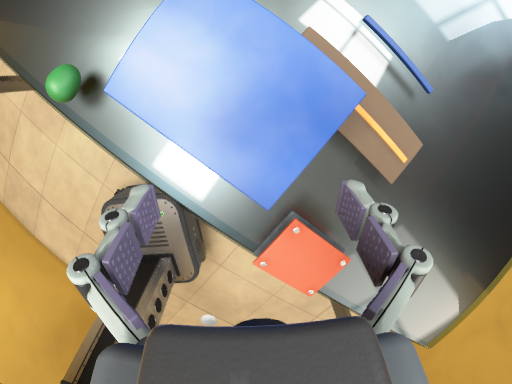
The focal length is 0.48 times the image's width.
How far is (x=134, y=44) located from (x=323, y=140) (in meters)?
0.21

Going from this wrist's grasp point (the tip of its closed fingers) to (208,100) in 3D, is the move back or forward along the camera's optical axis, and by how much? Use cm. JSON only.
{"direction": "forward", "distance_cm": 7.8}

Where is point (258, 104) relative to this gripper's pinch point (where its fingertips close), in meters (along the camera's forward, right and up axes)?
(0.081, 0.007, 0.085)

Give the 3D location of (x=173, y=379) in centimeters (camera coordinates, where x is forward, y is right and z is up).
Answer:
(2.1, -0.9, -2.1)

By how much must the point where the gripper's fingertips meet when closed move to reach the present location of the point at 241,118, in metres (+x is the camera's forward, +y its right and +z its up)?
(0.085, -0.009, 0.072)

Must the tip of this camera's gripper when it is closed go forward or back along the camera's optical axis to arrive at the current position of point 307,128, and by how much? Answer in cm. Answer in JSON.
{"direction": "forward", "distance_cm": 8.9}

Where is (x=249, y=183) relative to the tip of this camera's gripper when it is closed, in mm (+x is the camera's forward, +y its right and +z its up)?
(108, -2, 12)

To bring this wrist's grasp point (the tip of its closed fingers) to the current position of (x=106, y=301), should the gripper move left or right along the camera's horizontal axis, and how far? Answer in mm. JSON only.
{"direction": "left", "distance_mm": 45}

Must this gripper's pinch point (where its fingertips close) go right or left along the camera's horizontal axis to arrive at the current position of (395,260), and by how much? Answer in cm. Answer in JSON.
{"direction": "right", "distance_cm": 6.6}

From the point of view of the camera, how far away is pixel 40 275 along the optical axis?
1.14 m

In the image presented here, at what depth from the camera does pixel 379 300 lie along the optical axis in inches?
2.68

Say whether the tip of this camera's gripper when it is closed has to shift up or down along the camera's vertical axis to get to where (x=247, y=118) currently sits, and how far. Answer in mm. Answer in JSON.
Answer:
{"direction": "up", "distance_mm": 72}

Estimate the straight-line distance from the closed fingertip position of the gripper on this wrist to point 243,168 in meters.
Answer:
0.11

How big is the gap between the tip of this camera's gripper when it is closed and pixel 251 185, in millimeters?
109

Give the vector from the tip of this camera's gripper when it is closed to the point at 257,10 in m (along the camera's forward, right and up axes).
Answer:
(0.048, 0.006, 0.172)

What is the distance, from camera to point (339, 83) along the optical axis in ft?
0.70

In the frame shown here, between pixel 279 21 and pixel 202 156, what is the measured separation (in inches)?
5.96

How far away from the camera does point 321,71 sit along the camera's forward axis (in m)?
0.21

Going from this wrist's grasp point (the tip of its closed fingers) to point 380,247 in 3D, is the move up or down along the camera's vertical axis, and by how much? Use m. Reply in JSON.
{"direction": "down", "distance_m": 0.020}

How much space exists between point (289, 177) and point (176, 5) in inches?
8.20
